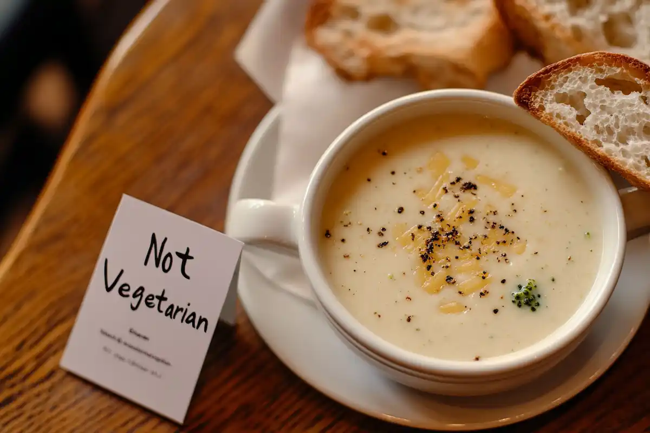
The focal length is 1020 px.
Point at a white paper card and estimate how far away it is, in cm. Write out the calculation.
Position in the image: (154, 306)
Edge pixels: (127, 398), (181, 217)
Size in pixels = √((181 - 127)² + (398 - 217)²) = 189 px
Actual size ≈ 7.0 cm
Depth = focal length · actual size / size in pixels = 1020 · 7.0 / 189 = 37.8 cm
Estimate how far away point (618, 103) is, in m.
0.357
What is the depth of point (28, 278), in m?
0.420
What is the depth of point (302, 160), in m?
0.417
